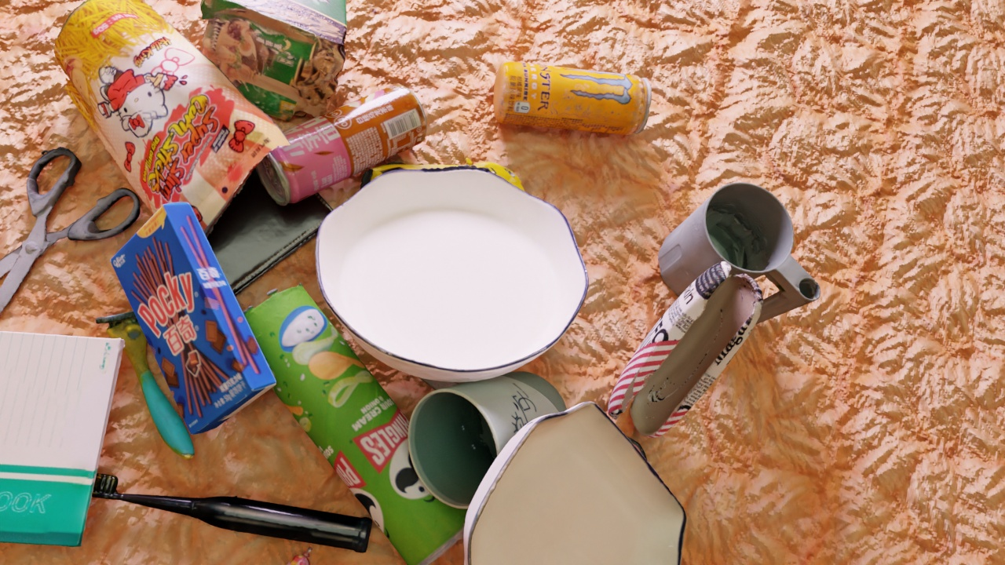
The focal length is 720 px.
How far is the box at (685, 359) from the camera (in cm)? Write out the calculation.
Endpoints: (750, 276), (636, 429)
True size ≈ 16.0 cm
Size in the image = √((750 - 636)² + (429 - 276)²) = 191 px
Distance from the camera = focal length · true size / size in the image = 720 · 16.0 / 191 = 60.3 cm
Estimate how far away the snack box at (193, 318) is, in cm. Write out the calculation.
Endpoints: (143, 224), (234, 414)
True size ≈ 15.9 cm
Size in the image = √((234 - 143)² + (414 - 224)²) = 211 px
Distance from the camera = focal length · true size / size in the image = 720 · 15.9 / 211 = 54.3 cm
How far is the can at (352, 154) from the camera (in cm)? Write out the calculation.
Endpoints: (261, 182), (423, 108)
True size ≈ 15.5 cm
Size in the image = √((423 - 261)² + (182 - 108)²) = 178 px
Distance from the camera = focal length · true size / size in the image = 720 · 15.5 / 178 = 62.7 cm
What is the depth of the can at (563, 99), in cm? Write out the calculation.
Endpoints: (493, 91), (649, 106)
True size ≈ 15.2 cm
Size in the image = √((649 - 493)² + (106 - 91)²) = 157 px
Distance from the camera = focal length · true size / size in the image = 720 · 15.2 / 157 = 69.7 cm
